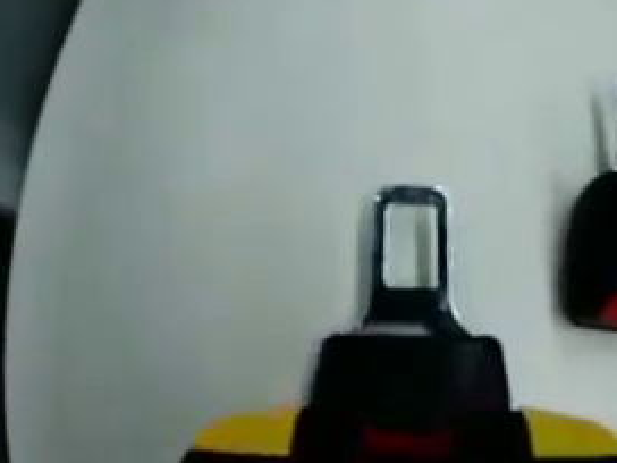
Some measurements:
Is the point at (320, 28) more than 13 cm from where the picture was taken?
yes
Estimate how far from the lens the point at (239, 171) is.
It's about 15.6 cm away.
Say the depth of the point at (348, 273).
The point at (348, 273) sits about 14.2 cm away.
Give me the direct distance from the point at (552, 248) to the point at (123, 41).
Somewhere around 18.2 cm.
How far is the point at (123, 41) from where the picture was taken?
Estimated at 18.0 cm.
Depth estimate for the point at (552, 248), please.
It's 13.5 cm away.
